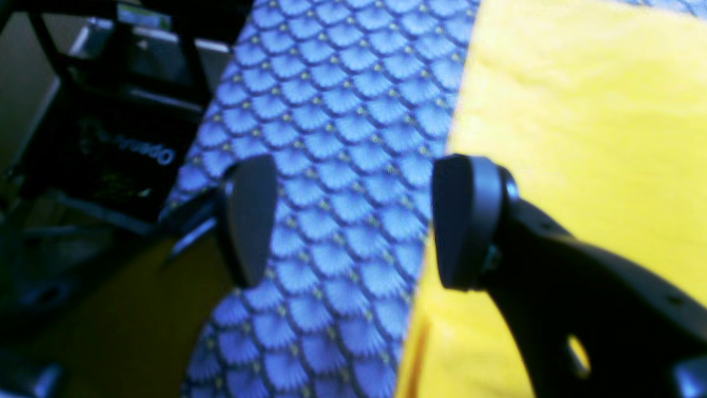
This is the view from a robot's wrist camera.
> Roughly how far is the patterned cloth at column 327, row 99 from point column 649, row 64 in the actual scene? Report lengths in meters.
0.235
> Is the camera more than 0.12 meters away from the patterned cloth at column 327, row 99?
yes
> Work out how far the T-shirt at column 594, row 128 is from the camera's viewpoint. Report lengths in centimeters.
21.6
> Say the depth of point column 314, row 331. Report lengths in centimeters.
22.4
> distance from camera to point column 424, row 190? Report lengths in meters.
0.233
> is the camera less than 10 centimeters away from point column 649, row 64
no
